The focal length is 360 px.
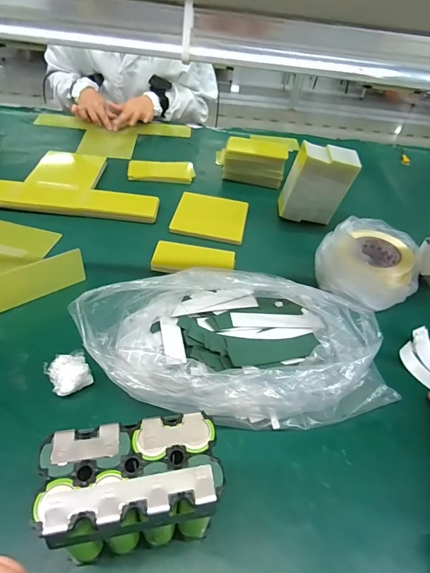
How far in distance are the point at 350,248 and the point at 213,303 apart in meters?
0.247

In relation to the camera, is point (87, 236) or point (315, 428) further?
point (87, 236)

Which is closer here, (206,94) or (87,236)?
(87,236)

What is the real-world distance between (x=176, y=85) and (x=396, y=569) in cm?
113.7

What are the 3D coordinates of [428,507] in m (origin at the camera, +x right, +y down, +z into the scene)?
(0.232, 0.241, 0.396)

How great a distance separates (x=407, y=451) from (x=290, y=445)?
141 mm

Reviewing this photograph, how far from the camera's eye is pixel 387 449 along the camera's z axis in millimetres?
445

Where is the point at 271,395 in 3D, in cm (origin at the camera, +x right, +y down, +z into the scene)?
(6.5, 12.4, 41.2)

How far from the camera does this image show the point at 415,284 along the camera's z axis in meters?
0.619

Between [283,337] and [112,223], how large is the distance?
1.321 feet

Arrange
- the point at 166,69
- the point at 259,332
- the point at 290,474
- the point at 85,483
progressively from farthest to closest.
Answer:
the point at 166,69 → the point at 259,332 → the point at 290,474 → the point at 85,483

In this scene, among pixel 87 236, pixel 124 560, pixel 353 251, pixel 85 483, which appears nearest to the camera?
pixel 85 483

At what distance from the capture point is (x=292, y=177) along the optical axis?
0.728 metres

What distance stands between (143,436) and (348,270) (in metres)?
0.427

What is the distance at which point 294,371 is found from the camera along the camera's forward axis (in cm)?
41.9

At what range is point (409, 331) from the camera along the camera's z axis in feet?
1.808

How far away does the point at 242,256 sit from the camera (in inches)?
26.65

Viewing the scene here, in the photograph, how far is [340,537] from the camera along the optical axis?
0.380 metres

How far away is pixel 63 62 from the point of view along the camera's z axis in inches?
41.61

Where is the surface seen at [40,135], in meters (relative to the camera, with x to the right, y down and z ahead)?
(-0.465, -0.403, 0.953)

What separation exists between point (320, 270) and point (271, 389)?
289mm

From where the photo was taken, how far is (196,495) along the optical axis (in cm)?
26.9

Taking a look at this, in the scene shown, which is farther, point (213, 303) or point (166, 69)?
point (166, 69)
